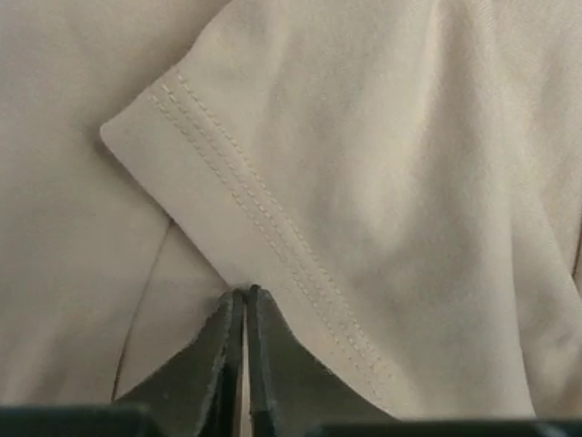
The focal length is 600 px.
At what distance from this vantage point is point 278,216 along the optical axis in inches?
5.48

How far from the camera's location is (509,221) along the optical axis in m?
0.146

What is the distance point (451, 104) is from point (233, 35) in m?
0.050

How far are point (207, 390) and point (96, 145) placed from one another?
0.228ft

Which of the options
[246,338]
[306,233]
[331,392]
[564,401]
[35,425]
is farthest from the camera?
[564,401]

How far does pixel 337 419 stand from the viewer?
76 millimetres

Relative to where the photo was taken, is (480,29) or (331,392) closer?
(331,392)

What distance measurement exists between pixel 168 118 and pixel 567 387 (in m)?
0.134

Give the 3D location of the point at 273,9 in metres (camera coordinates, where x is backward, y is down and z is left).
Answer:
(-0.116, -0.040, 0.003)

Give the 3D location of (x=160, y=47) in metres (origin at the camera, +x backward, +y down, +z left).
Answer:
(-0.128, -0.037, 0.028)

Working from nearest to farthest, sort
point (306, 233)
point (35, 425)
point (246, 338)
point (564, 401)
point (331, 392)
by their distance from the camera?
point (35, 425) < point (331, 392) < point (246, 338) < point (306, 233) < point (564, 401)

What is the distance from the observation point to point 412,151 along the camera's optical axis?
0.137 meters

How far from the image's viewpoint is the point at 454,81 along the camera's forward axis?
13.2cm

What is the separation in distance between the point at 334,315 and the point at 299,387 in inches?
2.64

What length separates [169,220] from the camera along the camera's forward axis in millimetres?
140

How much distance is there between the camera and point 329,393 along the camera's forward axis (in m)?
0.084

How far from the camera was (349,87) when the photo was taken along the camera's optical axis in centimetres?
12.6

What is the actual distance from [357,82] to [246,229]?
0.135 ft

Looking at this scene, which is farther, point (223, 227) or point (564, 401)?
point (564, 401)

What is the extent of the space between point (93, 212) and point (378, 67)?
0.232 feet

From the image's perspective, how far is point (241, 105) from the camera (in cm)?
12.5

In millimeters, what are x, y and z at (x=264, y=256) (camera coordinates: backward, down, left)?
(-143, 9, 7)

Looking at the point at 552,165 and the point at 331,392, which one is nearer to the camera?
the point at 331,392
